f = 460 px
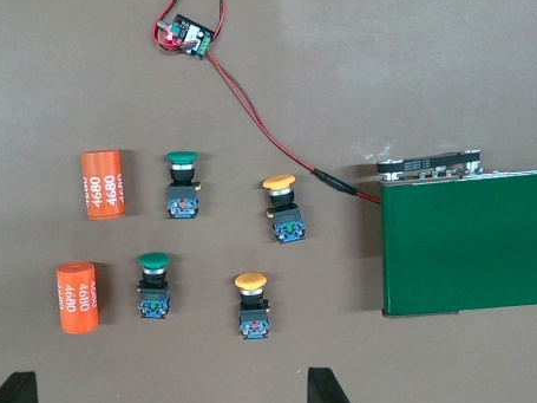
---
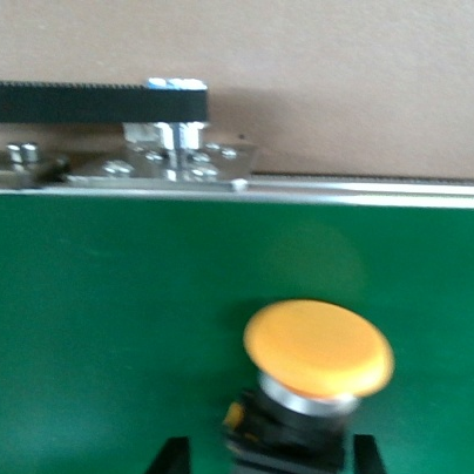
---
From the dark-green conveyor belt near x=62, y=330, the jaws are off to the right as seen in the photo.
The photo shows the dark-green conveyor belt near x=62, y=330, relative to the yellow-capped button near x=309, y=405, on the left.
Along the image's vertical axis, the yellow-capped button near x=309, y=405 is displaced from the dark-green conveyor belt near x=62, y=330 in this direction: down.
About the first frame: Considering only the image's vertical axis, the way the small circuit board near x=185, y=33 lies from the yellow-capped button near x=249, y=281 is up.
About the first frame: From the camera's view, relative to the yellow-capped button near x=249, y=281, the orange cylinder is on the left.
